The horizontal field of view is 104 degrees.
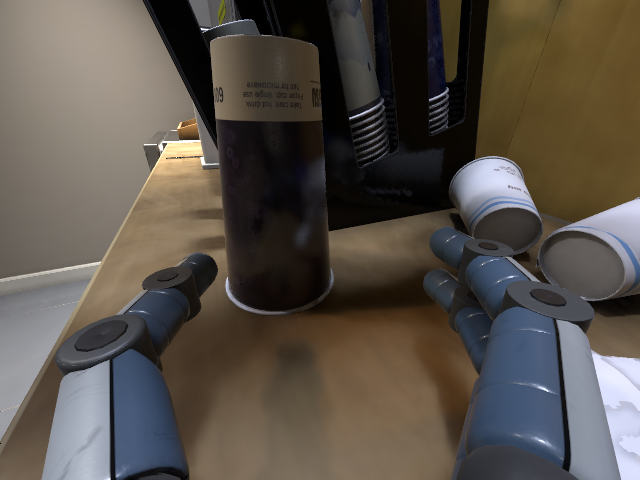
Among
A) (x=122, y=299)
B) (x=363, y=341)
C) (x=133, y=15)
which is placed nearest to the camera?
(x=363, y=341)

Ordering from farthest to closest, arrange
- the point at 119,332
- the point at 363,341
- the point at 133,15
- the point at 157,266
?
1. the point at 133,15
2. the point at 157,266
3. the point at 363,341
4. the point at 119,332

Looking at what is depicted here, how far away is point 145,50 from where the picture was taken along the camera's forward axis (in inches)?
49.00

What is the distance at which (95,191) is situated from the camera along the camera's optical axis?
1404mm

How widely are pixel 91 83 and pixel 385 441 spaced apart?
180.2 cm

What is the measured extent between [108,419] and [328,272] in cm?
15.4

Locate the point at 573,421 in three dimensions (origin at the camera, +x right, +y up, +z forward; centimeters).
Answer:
(3.8, -2.7, 3.8)

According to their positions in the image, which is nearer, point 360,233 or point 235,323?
point 235,323

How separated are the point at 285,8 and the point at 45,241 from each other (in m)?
1.958

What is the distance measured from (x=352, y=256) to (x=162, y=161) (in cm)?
61.9

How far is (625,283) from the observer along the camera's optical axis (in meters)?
0.165

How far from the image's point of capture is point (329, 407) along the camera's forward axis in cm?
12.2

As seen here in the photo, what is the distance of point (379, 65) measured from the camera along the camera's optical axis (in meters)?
0.294

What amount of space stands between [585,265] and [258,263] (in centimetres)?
24.1

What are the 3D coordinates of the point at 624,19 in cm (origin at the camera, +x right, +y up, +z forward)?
(31.3, 22.7, 25.7)

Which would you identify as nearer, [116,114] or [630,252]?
[630,252]

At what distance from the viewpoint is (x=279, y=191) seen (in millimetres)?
143

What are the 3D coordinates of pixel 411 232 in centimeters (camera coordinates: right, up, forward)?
(10.9, 0.9, 29.7)

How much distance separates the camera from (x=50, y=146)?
4.106ft

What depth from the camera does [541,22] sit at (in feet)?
1.036

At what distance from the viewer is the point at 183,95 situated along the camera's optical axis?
1.382 metres

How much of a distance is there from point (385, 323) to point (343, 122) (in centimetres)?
18.8
